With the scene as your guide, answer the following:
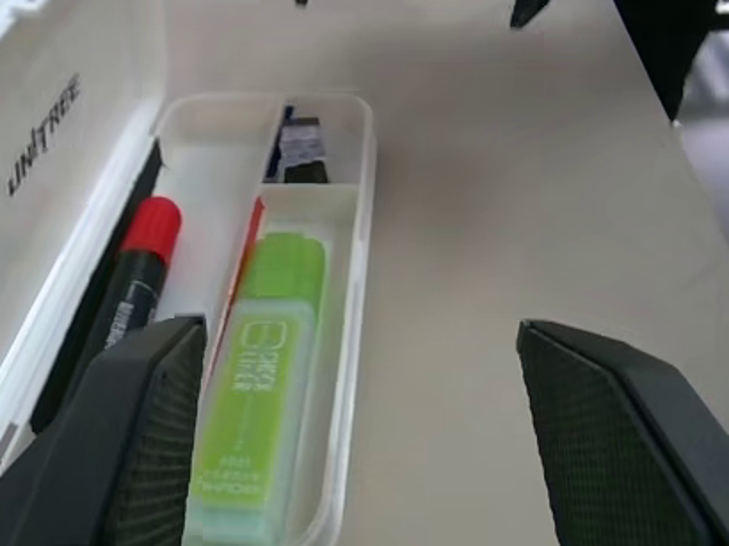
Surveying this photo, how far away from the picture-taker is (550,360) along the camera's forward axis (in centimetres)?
9.6

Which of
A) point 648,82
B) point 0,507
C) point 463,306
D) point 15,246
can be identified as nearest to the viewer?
point 0,507

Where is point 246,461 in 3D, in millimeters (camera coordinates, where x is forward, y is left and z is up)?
(156, 27, -43)

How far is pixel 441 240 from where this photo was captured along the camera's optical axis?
23.9 cm

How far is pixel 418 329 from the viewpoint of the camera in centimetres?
21.2

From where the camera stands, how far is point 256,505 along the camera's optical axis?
15.1cm

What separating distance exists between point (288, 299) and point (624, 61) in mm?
204

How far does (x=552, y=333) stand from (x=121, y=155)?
0.590 ft

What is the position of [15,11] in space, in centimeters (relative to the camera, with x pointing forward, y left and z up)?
(14.2, 7.3, 5.5)

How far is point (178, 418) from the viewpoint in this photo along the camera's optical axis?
8.4cm

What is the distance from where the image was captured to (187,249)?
23.4 centimetres

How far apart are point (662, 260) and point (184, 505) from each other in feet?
0.62

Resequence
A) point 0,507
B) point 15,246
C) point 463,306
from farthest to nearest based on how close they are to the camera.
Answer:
point 463,306, point 15,246, point 0,507

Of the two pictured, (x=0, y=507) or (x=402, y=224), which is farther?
(x=402, y=224)

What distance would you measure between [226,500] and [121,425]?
0.09 meters

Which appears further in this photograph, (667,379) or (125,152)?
(125,152)

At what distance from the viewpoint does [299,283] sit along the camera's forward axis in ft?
0.65

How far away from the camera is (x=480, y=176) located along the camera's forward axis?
26.1cm

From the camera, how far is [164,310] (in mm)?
217

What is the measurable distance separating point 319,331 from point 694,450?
136mm

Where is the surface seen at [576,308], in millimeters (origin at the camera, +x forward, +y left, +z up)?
(217, -64, -11)

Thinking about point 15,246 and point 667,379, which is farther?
point 15,246

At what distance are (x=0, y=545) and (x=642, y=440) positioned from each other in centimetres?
6.0
